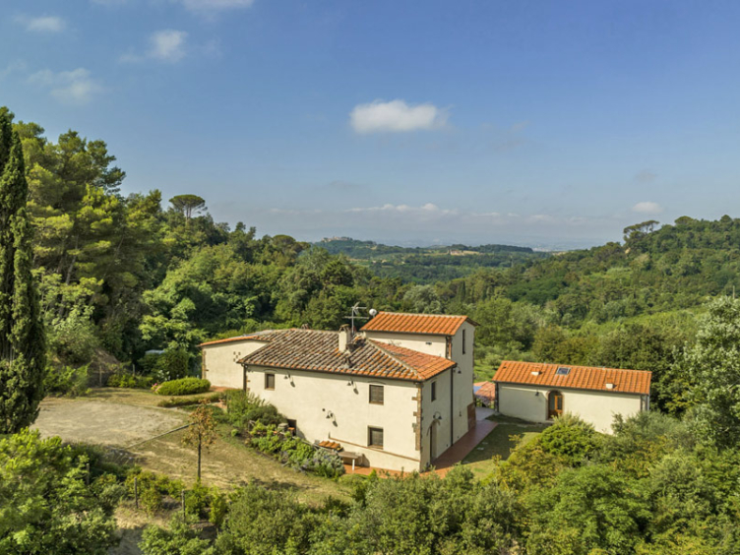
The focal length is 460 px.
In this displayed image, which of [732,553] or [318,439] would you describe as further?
[318,439]

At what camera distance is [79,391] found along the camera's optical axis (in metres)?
23.0

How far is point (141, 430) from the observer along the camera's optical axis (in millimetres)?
18467

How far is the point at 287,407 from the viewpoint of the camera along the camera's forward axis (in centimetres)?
2112

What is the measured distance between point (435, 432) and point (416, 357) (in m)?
3.43

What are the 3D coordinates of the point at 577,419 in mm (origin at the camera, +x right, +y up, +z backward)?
(10282, -7067, -22762)

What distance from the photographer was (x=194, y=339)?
3794 cm

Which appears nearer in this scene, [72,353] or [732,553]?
[732,553]

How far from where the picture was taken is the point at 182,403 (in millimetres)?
22826

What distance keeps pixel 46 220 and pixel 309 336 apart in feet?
56.3

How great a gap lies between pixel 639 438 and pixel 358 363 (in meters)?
11.6

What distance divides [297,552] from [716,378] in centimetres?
1424

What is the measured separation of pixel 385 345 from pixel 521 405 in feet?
35.1

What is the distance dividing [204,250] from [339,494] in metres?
53.5

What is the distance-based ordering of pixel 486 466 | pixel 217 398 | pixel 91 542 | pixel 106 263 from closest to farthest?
pixel 91 542 → pixel 486 466 → pixel 217 398 → pixel 106 263

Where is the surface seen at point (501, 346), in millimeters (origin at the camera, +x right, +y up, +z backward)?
(19319, -10229, -67431)

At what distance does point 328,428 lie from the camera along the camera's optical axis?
20.2 metres

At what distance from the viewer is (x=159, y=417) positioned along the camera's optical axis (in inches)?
796

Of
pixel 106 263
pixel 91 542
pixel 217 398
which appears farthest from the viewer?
pixel 106 263

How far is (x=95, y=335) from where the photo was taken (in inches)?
1193

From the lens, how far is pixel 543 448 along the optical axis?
59.6ft

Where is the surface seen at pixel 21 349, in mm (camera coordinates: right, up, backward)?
(-9891, -2057, -13008)

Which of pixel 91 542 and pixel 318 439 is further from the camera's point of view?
pixel 318 439
